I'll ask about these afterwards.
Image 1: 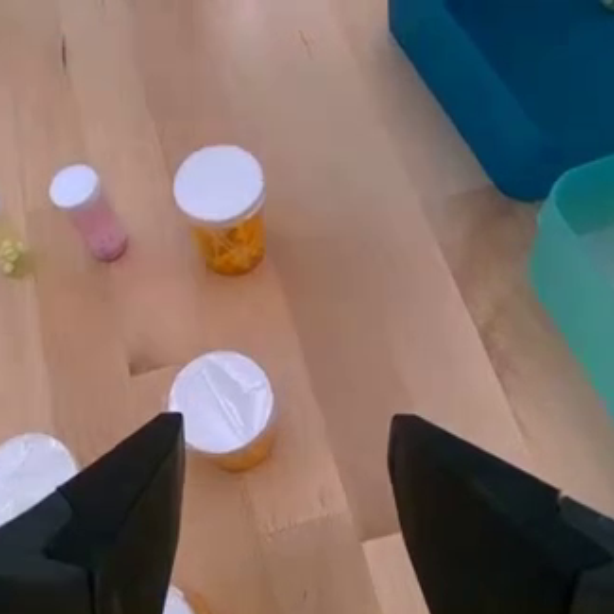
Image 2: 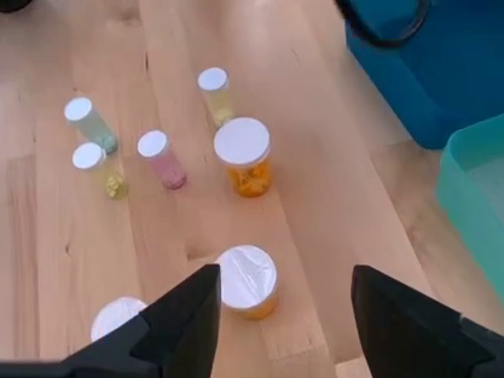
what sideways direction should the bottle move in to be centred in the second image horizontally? right
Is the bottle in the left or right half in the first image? left
